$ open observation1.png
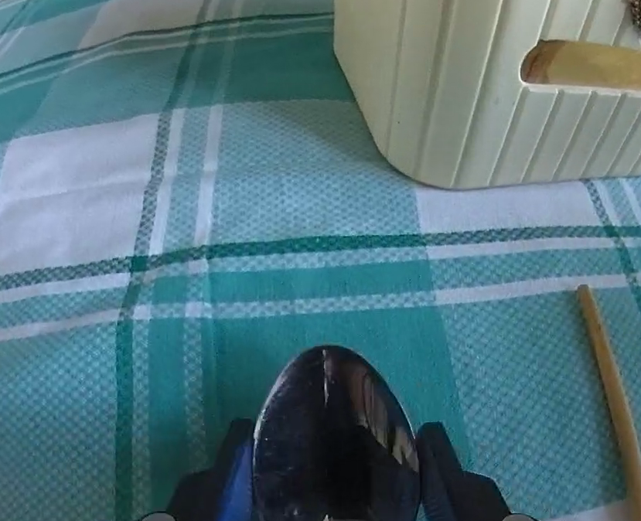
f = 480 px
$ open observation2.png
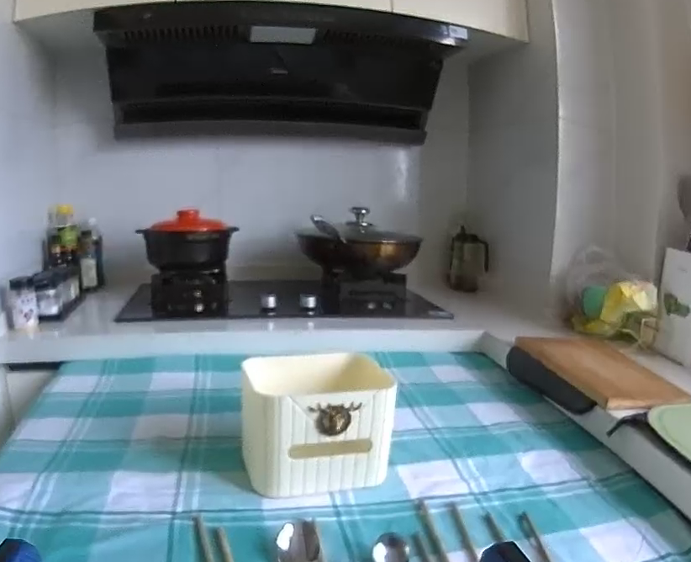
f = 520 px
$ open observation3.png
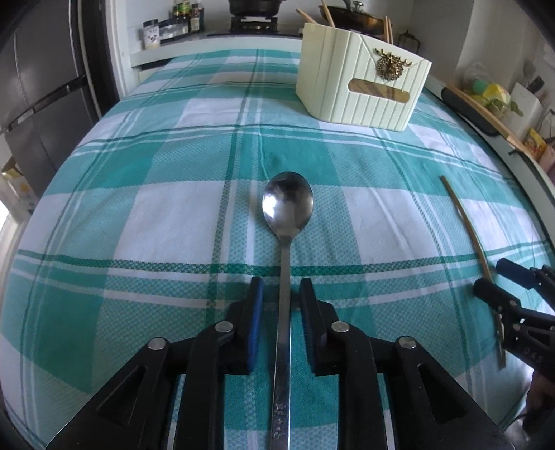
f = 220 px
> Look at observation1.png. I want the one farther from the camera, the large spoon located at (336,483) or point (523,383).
That would be point (523,383).
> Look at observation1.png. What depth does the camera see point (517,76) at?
13.2 centimeters from the camera.
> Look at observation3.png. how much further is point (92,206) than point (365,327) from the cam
3.6 centimeters.
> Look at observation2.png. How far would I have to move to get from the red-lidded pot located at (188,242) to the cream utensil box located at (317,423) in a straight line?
It comes to 75.8 centimeters.
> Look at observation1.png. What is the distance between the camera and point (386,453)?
Its depth is about 10.2 centimeters.
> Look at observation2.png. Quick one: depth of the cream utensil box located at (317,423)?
53.7 centimeters, roughly.
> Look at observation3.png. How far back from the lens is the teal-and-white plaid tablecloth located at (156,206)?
It's about 15.8 centimeters away.
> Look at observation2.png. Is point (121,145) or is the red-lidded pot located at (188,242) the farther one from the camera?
That's point (121,145).
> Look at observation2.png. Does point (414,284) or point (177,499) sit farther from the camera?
Point (414,284), it's more distant.
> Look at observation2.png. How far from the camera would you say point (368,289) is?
I'd estimate 129.5 centimeters.
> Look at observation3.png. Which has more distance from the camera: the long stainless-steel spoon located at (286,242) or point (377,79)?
I think point (377,79).
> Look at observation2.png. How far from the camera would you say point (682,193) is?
109.8 centimeters.
